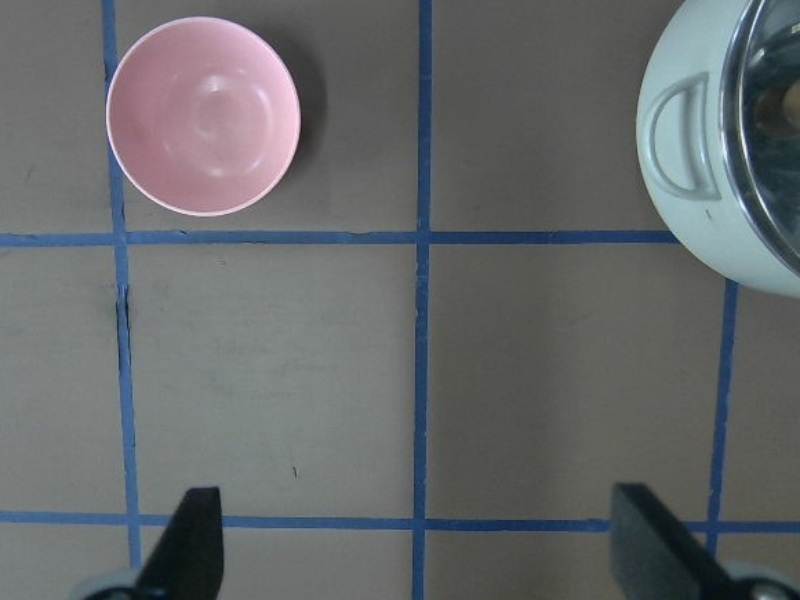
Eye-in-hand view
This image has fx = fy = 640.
Along the tool axis, the lid sits beyond the tool tip by 28 centimeters.
Lining up the fingers on the lid means moving them 26 centimeters right and 18 centimeters up.
You point straight at the pink bowl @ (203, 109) after moving 13 centimeters left and 14 centimeters up.
From the lens, the pink bowl is about 48 centimeters away.
